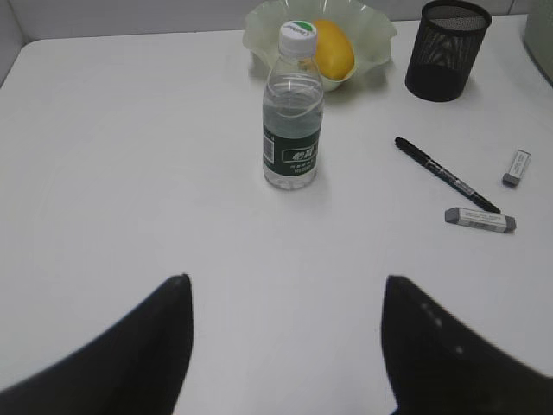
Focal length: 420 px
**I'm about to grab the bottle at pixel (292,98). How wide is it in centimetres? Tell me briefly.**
5.5 cm

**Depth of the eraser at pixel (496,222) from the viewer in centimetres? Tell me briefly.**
Around 42.6 cm.

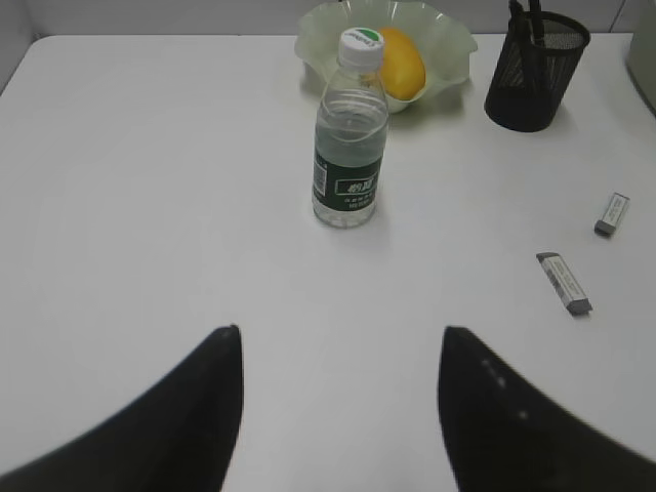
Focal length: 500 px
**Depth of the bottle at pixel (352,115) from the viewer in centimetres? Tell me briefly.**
Around 37.8 cm.

